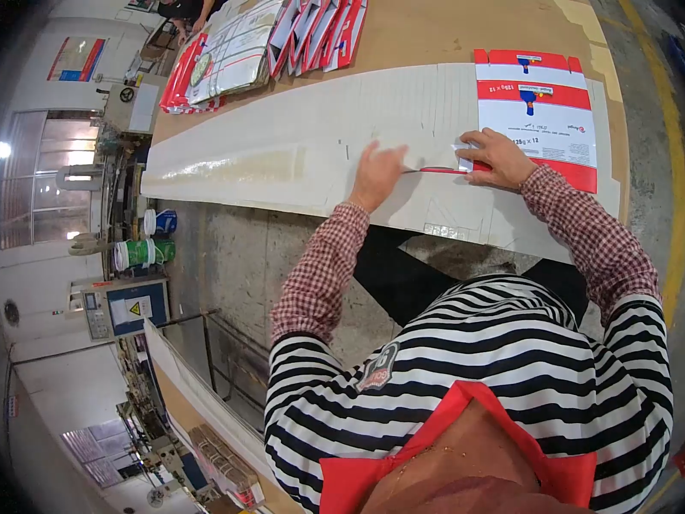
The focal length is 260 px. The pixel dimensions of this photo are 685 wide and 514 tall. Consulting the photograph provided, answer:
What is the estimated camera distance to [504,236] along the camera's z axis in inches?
15.56

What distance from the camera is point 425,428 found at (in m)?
0.167

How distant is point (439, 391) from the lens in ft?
0.618

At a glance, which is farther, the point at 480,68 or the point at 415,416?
the point at 480,68

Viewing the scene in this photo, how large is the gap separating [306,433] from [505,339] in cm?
20.2

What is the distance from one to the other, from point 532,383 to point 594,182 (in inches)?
15.42

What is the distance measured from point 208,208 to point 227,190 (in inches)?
69.78

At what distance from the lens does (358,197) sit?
466 mm

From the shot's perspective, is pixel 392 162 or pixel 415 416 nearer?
pixel 415 416

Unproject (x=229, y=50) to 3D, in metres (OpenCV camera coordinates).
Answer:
(-0.437, -0.771, 0.693)

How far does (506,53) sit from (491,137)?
230 mm

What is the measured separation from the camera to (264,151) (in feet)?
2.420

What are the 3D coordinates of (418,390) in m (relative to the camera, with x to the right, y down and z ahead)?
(0.063, 0.114, 0.197)

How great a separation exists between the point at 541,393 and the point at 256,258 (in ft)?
6.596

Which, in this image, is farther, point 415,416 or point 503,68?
point 503,68

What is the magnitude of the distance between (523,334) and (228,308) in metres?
2.483

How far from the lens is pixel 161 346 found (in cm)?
142.6

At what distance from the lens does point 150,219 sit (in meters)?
2.730

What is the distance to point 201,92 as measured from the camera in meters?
0.823

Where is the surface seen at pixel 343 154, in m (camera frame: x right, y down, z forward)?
(0.000, -0.234, 0.573)

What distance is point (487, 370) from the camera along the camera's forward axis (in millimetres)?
184
